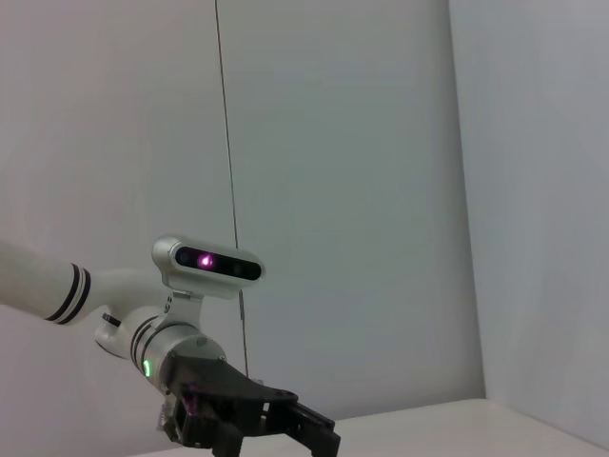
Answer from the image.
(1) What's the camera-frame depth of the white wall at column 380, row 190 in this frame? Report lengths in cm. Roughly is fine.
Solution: It's about 79 cm away.
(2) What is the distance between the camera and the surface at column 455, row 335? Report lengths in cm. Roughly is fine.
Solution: The camera is 82 cm from the surface at column 455, row 335.
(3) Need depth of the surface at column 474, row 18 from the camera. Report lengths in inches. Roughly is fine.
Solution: Looks like 29 in.
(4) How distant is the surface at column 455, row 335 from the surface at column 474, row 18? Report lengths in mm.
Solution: It's about 423 mm.
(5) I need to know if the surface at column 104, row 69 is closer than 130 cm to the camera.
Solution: yes
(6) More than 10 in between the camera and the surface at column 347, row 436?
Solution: yes
